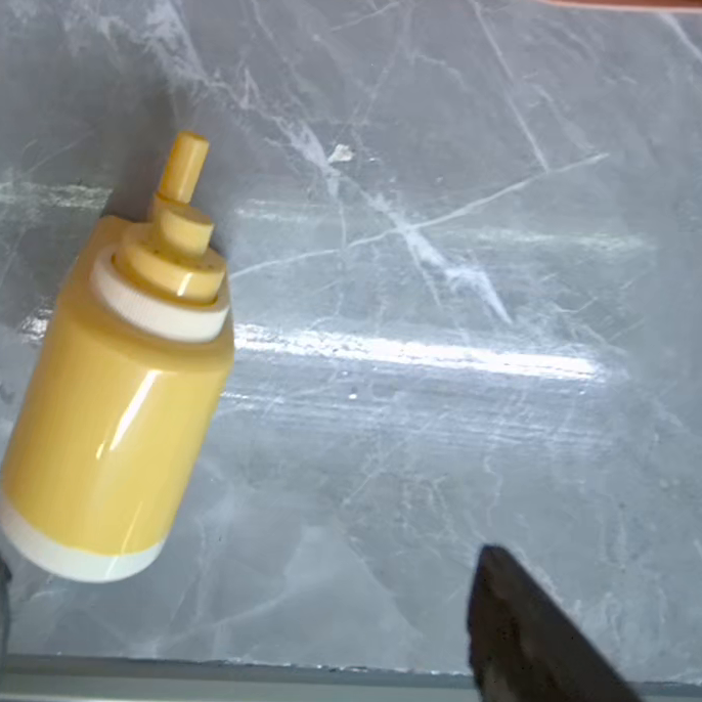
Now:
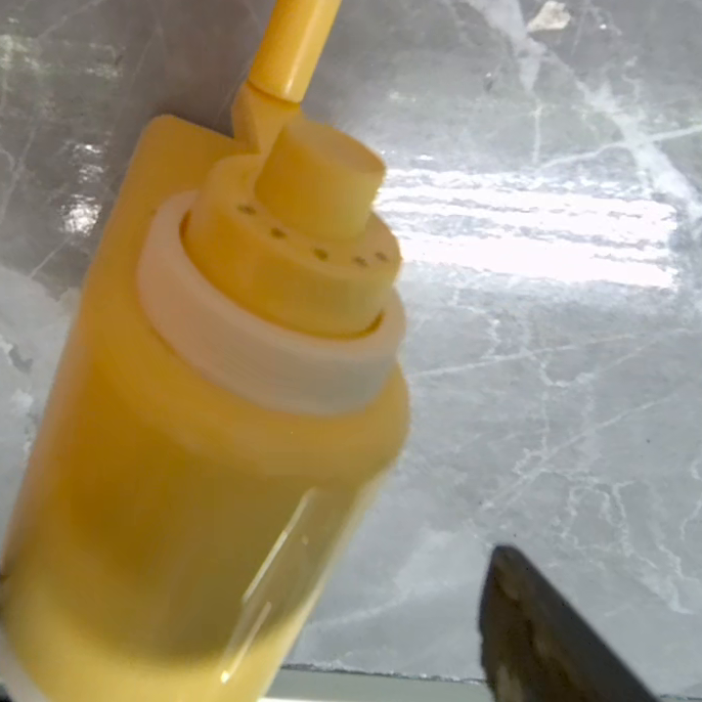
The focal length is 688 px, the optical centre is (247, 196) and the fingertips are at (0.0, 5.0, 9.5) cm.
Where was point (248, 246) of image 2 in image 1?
[144, 260]
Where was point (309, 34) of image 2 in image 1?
[191, 162]
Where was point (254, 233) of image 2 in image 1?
[146, 254]
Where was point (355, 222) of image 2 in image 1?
[201, 246]
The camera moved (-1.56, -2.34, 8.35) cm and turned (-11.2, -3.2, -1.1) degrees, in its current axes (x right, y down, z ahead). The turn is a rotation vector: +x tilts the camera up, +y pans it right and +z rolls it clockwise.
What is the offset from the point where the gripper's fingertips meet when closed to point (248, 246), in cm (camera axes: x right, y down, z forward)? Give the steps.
In image 1: (144, 260)
Lens distortion: small
With the camera's turn undone = (144, 260) rotated by (11.2, 3.2, 1.1) degrees = (183, 123)
Shift in y = 123 − 246 = -123 px
Pixels from centre = 123 − 196 = -73 px
Depth = (focal length × move down − pixels from centre × move ahead) ÷ shift = (688 × (-2.34) − (-73) × 8.35) ÷ (-123) = (-1609.92 − (-609.55)) ÷ (-123) = -1000.37 ÷ (-123) = 8.1 cm
Right of the camera = (x − centre x) × depth ÷ focal length = (248 − 247) × 8.1 ÷ 688 = 0.0 cm
Down from the camera = (y − centre y) × depth ÷ focal length = (246 − 196) × 8.1 ÷ 688 = 0.6 cm
Offset = (right, down, depth) − fingertips = (0.0, 0.6, 8.1) − (0.0, 5.0, 9.5) = (0.0, -4.4, -1.4) cm
Between the fingers? no
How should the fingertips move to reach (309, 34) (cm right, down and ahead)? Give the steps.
In image 1: (191, 162)
Lens distortion: small
With the camera's turn undone = (191, 162) rotated by (11.2, 3.2, 1.1) degrees = (231, 24)
Shift in x = 231 − 309 = -78 px
Pixels from centre = 231 − 247 = -16 px
Depth = (focal length × move right − pixels from centre × move ahead) ÷ shift = (688 × (-1.56) − (-16) × 8.35) ÷ (-78) = (-1073.28 − (-133.6)) ÷ (-78) = -939.68 ÷ (-78) = 12.0 cm
Right of the camera = (x − centre x) × depth ÷ focal length = (309 − 247) × 12.0 ÷ 688 = 1.1 cm
Down from the camera = (y − centre y) × depth ÷ focal length = (34 − 196) × 12.0 ÷ 688 = -2.8 cm
Offset = (right, down, depth) − fingertips = (1.1, -2.8, 12.0) − (0.0, 5.0, 9.5) = (1.1, -7.8, 2.5) cm
Between the fingers? no
